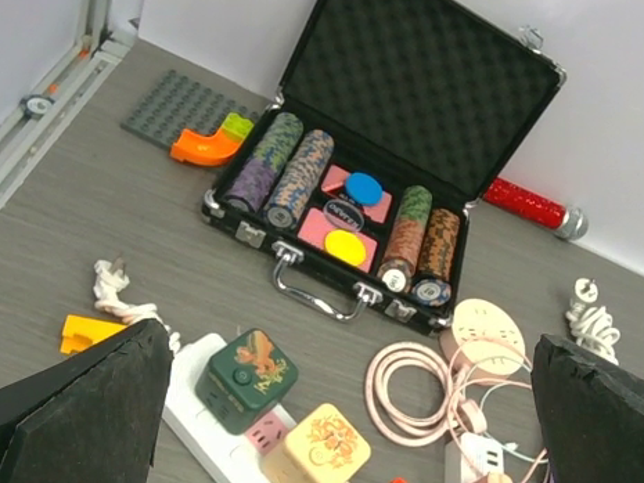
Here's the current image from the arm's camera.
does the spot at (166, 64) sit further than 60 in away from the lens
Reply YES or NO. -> NO
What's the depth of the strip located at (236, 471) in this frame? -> 18.6 in
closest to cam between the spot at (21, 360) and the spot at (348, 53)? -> the spot at (21, 360)
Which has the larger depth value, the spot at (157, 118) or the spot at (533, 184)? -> the spot at (533, 184)
